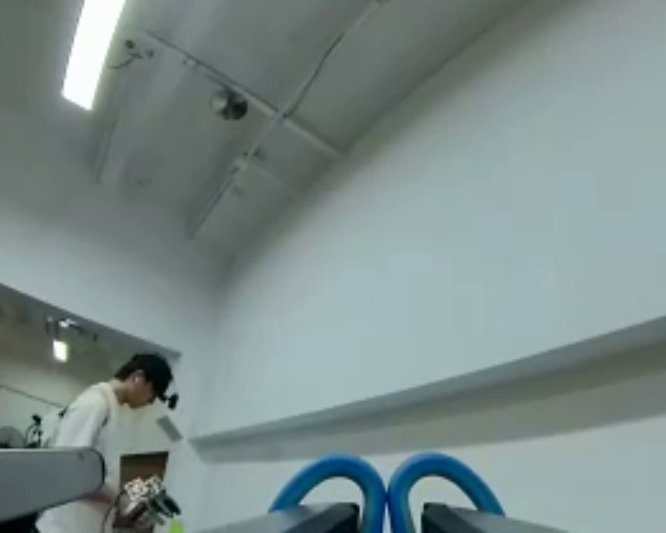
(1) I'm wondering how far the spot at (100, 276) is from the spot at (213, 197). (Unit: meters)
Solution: 0.97 metres
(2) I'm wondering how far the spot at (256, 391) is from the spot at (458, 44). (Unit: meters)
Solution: 1.87 metres
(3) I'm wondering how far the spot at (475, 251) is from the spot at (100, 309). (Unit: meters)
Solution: 2.53 metres
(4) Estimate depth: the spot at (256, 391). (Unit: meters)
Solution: 1.78 metres
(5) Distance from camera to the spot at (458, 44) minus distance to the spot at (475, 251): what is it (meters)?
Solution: 0.62 metres
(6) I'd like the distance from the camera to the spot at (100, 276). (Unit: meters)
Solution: 2.61 metres
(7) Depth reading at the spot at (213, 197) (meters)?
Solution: 2.81 metres
